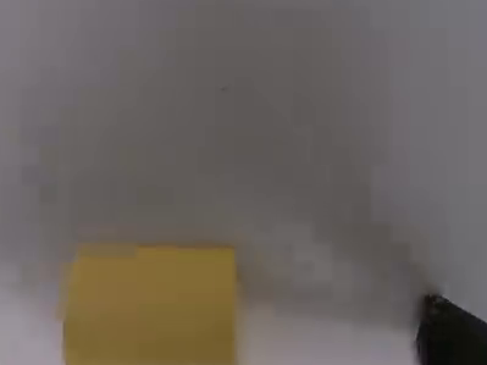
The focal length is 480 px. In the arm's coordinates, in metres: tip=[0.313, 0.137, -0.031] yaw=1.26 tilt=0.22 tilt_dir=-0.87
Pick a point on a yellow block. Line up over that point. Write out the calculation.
Yellow block: pixel (154, 330)
Spot straight below the gripper: (200, 326)
Offset right in the image ≈ -0.008 m
Offset up in the image ≈ 0.007 m
Image right, in the arm's axes = (cos(yaw), sin(yaw)) = (cos(1.26), sin(1.26)) = (0.306, 0.952)
Image up, in the arm's axes = (-sin(yaw), cos(yaw)) = (-0.952, 0.306)
Move = offset right × image right + offset up × image up = -0.008 × (0.306, 0.952) + 0.007 × (-0.952, 0.306) = (-0.009, -0.005) m
New position = tip + move = (0.313, 0.137) + (-0.009, -0.005) = (0.304, 0.132) m
Length of the move = √((-0.009)² + (-0.005)²) = 0.010 m
Lined up before the move (within 0.02 m)? 0.010 < 0.02, so yes
